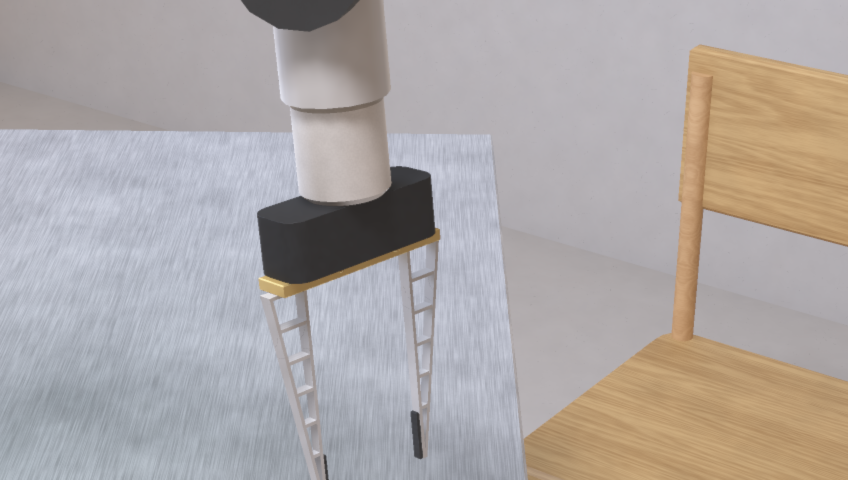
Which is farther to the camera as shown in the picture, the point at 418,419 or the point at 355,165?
the point at 418,419

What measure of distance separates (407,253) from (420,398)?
76 mm

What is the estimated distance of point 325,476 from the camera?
2.722ft

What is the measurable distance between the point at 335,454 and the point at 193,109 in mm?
3208

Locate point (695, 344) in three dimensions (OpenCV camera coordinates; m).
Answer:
(0.351, 0.135, 2.282)

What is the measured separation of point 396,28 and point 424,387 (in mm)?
2952

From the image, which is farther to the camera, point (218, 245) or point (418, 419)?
point (218, 245)

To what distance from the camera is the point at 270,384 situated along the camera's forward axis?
1.155m

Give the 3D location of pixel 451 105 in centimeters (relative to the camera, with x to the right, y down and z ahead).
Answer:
(5.8, -28.6, 375.2)

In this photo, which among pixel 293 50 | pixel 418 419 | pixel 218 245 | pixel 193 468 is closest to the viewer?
pixel 293 50

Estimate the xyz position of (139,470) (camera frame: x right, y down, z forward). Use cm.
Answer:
(-17.0, 13.8, 105.6)

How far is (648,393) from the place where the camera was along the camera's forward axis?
2161 mm

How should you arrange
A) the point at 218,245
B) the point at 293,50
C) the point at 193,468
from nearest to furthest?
the point at 293,50, the point at 193,468, the point at 218,245

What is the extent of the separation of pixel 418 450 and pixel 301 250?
0.145m

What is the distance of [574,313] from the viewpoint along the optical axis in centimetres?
339.8

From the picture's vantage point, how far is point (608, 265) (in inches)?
141.79

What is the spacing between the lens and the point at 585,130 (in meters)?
3.572

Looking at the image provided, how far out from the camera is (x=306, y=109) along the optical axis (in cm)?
77.8

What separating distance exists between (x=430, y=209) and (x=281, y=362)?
10.0cm

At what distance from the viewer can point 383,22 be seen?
2.555ft

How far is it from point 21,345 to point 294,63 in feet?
1.664

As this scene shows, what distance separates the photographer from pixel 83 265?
1320 millimetres
